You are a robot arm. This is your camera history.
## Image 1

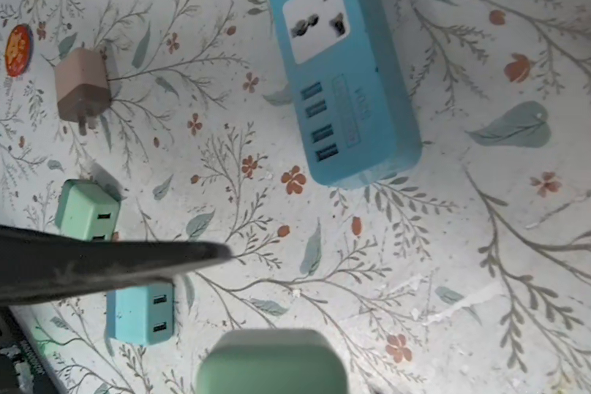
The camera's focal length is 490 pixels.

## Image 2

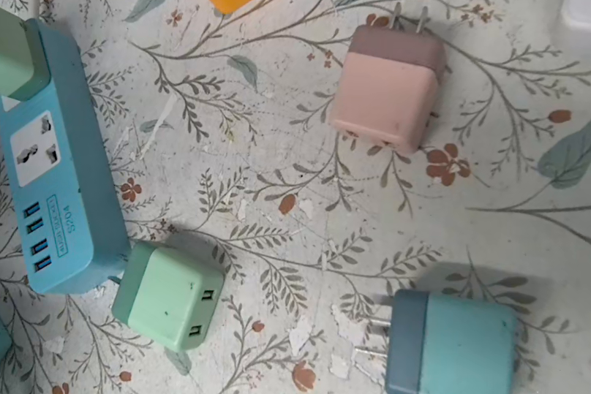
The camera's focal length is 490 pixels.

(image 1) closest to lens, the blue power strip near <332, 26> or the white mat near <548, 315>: The white mat
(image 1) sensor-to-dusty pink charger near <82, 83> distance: 15.2 inches
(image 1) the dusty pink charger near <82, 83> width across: 1.7 inches
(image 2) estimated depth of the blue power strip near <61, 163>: 11.1 inches
